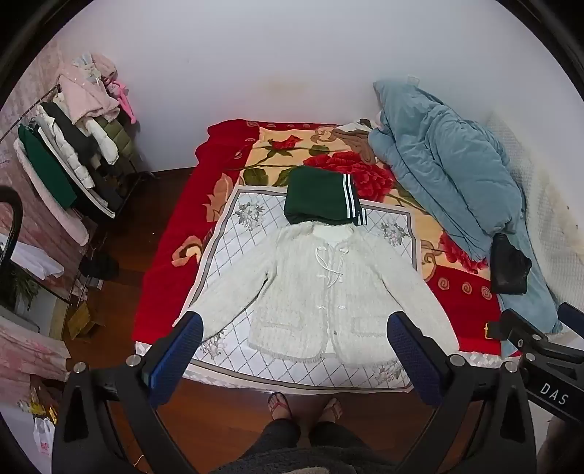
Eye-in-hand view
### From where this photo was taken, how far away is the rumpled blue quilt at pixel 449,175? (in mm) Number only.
839

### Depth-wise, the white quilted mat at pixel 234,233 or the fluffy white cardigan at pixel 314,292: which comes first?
fluffy white cardigan

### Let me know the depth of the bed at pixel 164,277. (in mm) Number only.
793

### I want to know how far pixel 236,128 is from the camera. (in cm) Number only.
132.0

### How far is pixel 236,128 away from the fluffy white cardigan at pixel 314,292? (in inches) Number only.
46.9

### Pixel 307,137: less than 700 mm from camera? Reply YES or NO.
NO

